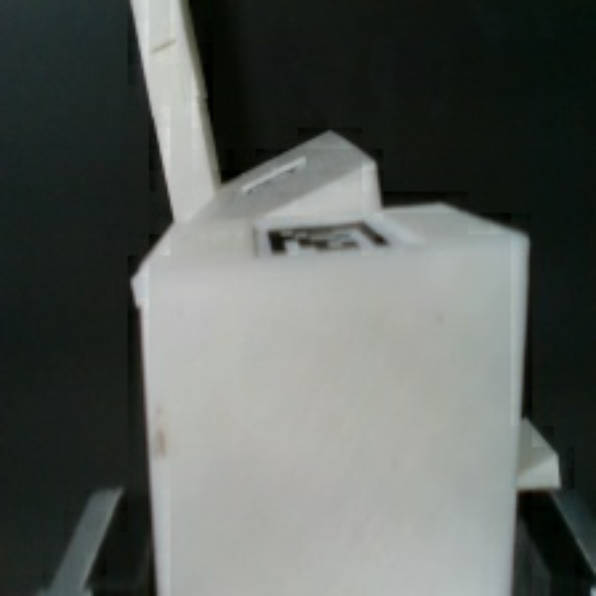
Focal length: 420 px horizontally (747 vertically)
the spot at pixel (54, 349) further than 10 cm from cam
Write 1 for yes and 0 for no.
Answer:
1
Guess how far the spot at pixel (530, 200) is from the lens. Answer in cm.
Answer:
23.8 cm.
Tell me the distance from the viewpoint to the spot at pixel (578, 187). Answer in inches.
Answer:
9.4 in.
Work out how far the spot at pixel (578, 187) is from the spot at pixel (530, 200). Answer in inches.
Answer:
1.1 in.
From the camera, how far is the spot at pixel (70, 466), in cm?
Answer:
23.7 cm.
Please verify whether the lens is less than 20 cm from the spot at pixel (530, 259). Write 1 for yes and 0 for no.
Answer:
0
